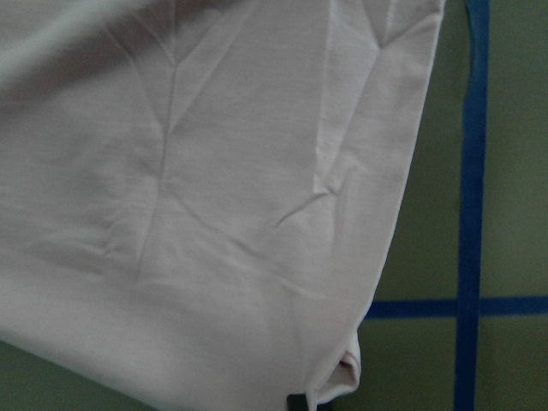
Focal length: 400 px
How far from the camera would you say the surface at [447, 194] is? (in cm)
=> 18.6 centimetres.
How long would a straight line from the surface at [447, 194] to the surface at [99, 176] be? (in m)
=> 0.168 metres.
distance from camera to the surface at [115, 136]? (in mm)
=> 192 millimetres.
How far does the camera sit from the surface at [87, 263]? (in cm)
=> 20.2 centimetres.
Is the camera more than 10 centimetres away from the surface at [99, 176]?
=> Yes.
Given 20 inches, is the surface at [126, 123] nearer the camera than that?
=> Yes.
